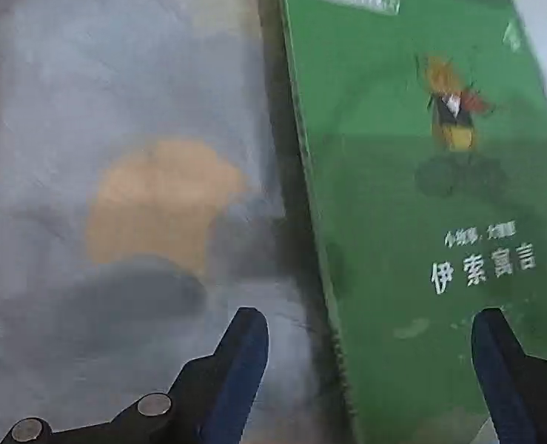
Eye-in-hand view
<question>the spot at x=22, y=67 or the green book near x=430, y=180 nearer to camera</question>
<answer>The spot at x=22, y=67</answer>
